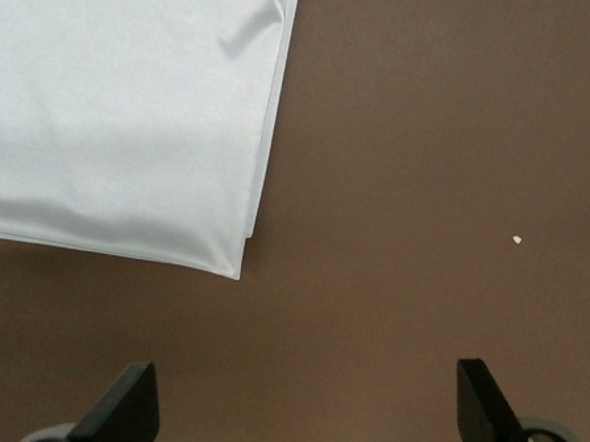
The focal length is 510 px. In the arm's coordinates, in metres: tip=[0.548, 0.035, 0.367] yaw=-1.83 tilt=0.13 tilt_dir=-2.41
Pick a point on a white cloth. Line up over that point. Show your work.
White cloth: pixel (90, 63)
Spot straight below the gripper: (289, 175)
Offset right in the image ≈ -0.182 m
Offset up in the image ≈ 0.113 m
Image right, in the arm's axes = (cos(yaw), sin(yaw)) = (cos(-1.83), sin(-1.83)) = (-0.256, -0.967)
Image up, in the arm's axes = (-sin(yaw), cos(yaw)) = (0.967, -0.256)
Move = offset right · image right + offset up · image up = -0.182 · (-0.256, -0.967) + 0.113 · (0.967, -0.256) = (0.156, 0.147) m
Goal = tip + move = (0.548, 0.035) + (0.156, 0.147) = (0.704, 0.182) m
Length of the move = √(0.156² + 0.147²) = 0.214 m
Lined up to begin with (within 0.02 m)? 0.214 ≥ 0.02, so no
